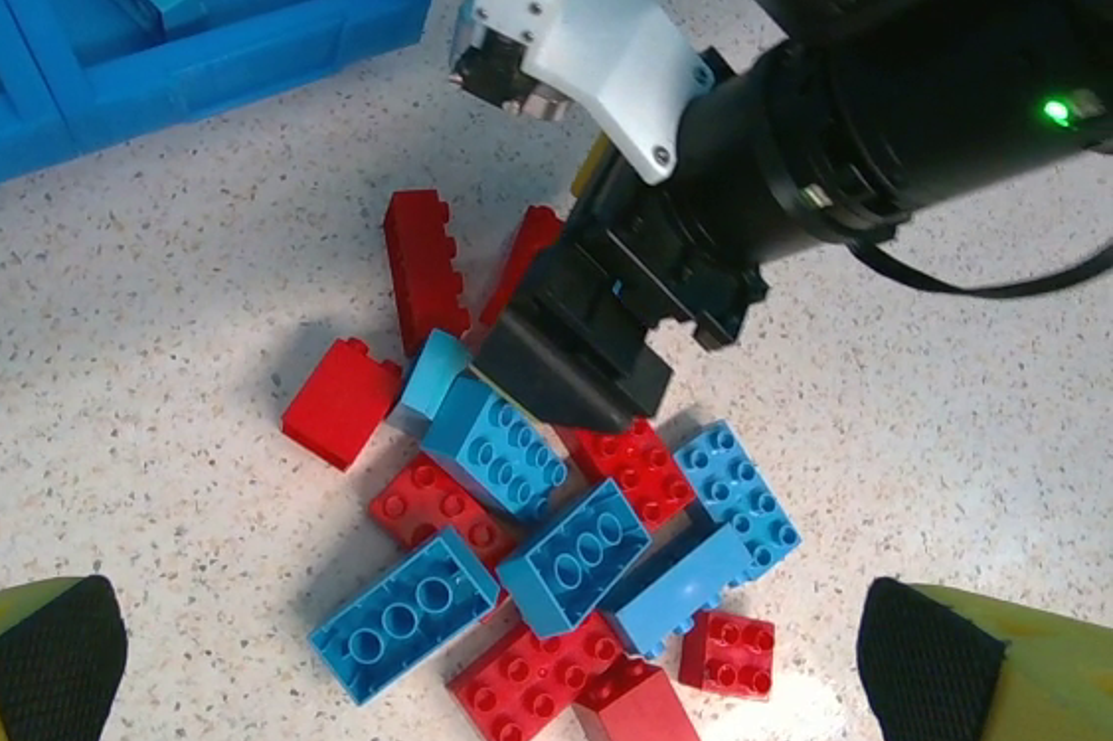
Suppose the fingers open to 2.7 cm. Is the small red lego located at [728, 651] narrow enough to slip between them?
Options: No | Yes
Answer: No
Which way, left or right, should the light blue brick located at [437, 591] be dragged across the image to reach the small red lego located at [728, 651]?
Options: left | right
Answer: right
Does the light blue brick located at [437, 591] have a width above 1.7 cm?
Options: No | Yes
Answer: Yes
